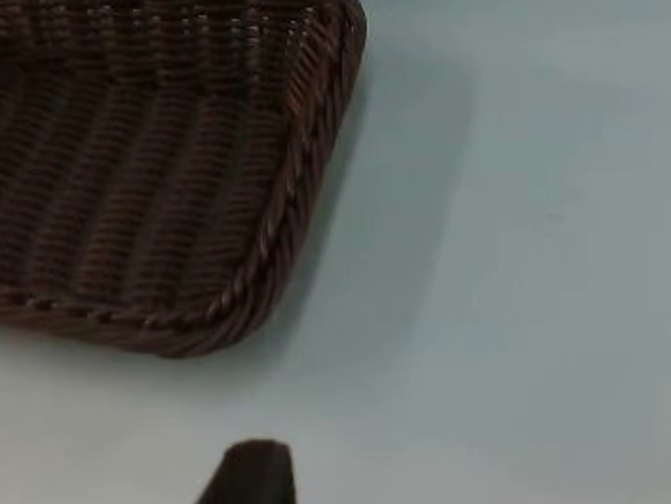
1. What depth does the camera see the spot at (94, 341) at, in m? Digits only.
0.408
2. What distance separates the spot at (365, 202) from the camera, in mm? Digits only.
501
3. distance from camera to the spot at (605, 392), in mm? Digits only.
435
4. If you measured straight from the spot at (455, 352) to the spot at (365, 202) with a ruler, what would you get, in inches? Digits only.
3.4
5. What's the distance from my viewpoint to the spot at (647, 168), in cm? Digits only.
50.1
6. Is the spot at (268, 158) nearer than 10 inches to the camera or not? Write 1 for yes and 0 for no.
0
